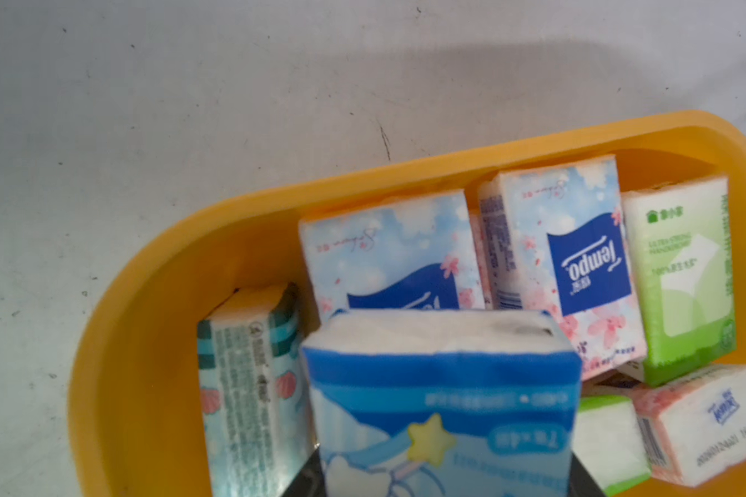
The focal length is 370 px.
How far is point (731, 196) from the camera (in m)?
0.154
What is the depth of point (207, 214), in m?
0.091
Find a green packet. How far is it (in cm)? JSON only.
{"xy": [676, 218], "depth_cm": 14.0}
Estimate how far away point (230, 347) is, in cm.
10.1
